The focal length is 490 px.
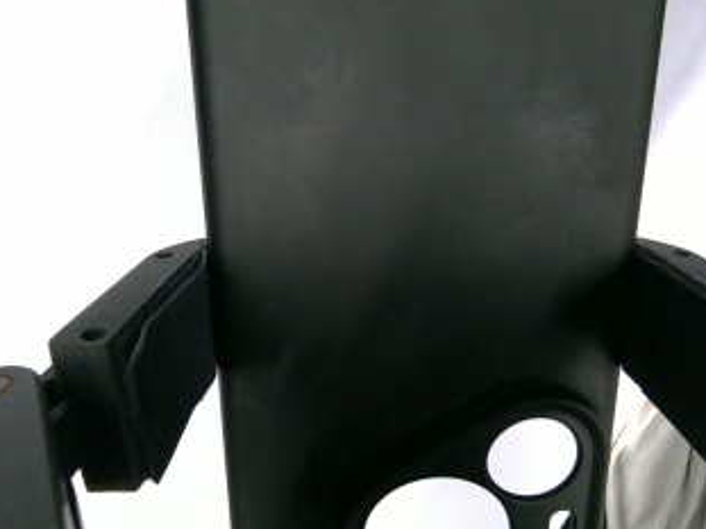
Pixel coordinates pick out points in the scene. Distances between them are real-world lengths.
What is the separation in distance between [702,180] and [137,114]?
217mm

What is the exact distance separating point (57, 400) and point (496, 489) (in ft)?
0.24

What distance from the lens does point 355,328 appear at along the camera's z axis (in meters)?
0.08

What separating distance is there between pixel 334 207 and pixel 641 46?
0.173 ft

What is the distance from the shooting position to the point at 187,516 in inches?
8.23

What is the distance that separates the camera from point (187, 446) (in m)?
0.20

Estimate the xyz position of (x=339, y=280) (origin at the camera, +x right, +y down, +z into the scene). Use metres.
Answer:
(-0.002, 0.003, 0.081)

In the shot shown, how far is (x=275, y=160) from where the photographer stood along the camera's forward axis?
0.08 meters

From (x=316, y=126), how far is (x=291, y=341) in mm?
36

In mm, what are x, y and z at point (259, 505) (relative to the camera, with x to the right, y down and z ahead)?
(-18, 47, 97)

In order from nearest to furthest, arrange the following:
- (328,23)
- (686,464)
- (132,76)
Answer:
(328,23) → (132,76) → (686,464)

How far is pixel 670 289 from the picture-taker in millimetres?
73

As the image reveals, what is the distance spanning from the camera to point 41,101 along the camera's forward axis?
17.0cm

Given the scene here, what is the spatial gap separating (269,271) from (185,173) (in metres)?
0.11

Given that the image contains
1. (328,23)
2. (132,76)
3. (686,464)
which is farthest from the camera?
(686,464)

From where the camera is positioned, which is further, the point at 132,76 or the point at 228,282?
the point at 132,76

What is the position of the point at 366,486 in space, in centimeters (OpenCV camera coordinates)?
(0.3, 4.1, 9.1)

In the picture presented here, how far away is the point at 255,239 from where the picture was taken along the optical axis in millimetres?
81

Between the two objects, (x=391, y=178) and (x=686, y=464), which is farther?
(x=686, y=464)

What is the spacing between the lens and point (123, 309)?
0.228 ft

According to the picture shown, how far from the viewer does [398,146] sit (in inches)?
2.93

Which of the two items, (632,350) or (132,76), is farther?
(132,76)

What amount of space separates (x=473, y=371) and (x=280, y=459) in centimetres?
3.9
